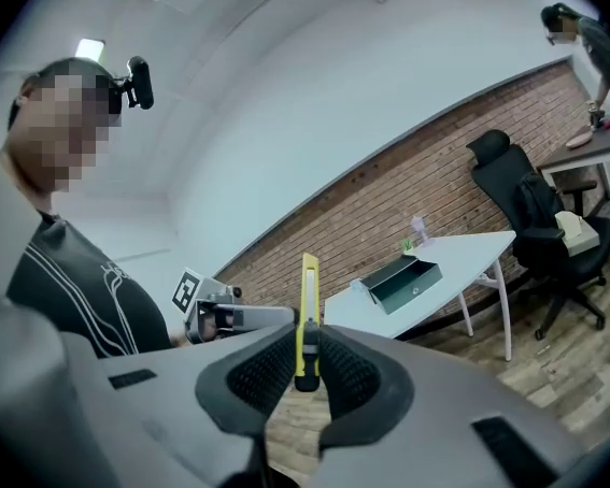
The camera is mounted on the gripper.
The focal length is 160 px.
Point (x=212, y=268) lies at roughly 174.5 centimetres from the camera.
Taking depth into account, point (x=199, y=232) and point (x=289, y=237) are 117.9 centimetres apart.
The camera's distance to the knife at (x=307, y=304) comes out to 11.4 centimetres.
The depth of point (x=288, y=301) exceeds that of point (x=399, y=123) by 74.1 centimetres.
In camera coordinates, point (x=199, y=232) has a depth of 174.9 centimetres.
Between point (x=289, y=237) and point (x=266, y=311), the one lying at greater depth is point (x=289, y=237).
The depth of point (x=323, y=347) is 9.8 centimetres.
